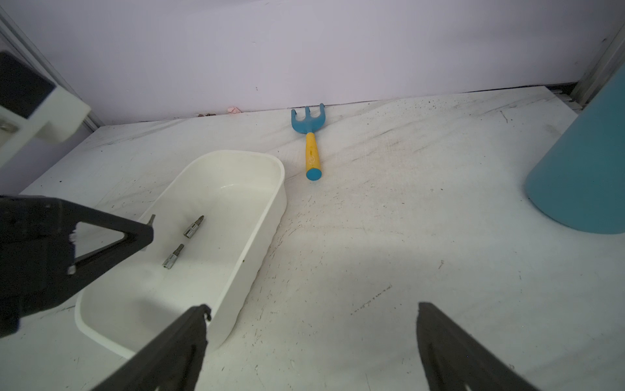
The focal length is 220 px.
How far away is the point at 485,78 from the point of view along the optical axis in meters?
0.432

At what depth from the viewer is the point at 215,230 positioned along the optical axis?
328mm

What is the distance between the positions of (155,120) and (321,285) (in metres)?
0.642

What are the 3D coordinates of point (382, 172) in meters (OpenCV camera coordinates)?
(0.119, -0.028, 0.352)

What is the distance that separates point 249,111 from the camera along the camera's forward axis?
0.554 m

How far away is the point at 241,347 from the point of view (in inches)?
8.95

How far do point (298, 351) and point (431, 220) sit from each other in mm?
215

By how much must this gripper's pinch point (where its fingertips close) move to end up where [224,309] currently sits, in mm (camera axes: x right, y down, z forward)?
(-79, 51, 107)

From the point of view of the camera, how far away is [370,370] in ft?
0.655

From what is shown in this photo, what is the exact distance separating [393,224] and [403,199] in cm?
4.3

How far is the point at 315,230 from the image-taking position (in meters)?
0.303

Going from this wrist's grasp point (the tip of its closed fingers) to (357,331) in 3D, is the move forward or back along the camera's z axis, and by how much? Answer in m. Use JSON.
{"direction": "forward", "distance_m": 0.125}

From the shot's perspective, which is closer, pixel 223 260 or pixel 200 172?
pixel 223 260

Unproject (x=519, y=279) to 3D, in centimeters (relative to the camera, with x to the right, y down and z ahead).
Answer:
(21.9, 8.5, 22.7)

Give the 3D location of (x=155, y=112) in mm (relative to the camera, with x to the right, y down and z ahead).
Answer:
(-420, -200, 599)

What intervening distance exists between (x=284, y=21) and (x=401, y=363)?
0.507 meters

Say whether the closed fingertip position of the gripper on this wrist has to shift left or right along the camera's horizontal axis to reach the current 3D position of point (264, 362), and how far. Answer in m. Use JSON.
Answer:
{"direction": "left", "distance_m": 0.045}

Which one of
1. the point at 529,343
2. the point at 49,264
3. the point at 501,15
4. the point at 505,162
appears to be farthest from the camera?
the point at 501,15

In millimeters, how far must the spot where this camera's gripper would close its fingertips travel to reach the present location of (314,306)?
161

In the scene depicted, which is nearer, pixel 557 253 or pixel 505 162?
pixel 557 253

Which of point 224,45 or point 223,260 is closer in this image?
point 223,260

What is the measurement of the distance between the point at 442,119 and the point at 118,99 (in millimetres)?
787

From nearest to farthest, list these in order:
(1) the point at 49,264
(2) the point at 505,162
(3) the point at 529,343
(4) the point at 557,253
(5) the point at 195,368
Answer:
(5) the point at 195,368 → (1) the point at 49,264 → (3) the point at 529,343 → (4) the point at 557,253 → (2) the point at 505,162

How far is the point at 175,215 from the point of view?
1.047 ft

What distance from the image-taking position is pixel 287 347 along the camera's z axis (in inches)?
8.71

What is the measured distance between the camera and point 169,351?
7.2 centimetres

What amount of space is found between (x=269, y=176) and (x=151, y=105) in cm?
47.4
